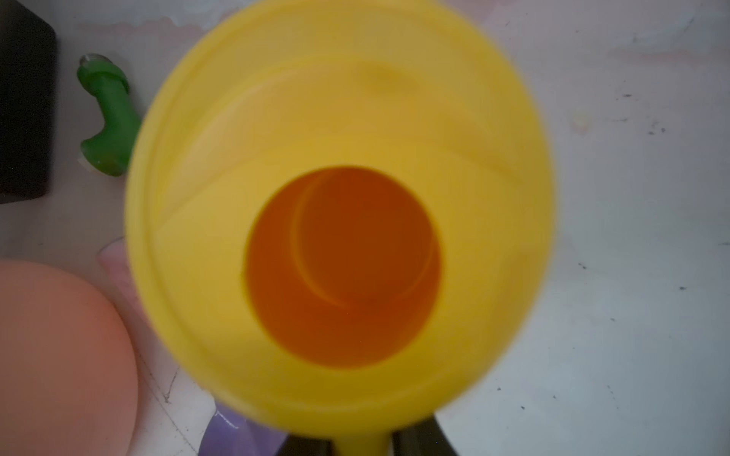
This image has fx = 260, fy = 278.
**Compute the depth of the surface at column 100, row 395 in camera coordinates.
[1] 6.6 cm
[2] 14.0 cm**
[2] 14.0 cm

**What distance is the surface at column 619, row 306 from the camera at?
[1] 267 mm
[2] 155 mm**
[2] 155 mm

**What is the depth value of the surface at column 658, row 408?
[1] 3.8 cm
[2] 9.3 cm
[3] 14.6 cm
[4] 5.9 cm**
[3] 14.6 cm

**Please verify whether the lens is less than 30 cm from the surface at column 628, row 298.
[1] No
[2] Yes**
[2] Yes

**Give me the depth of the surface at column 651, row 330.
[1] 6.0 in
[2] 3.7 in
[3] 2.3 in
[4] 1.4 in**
[1] 6.0 in

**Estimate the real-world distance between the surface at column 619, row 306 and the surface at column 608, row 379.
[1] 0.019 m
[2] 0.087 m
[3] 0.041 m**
[3] 0.041 m

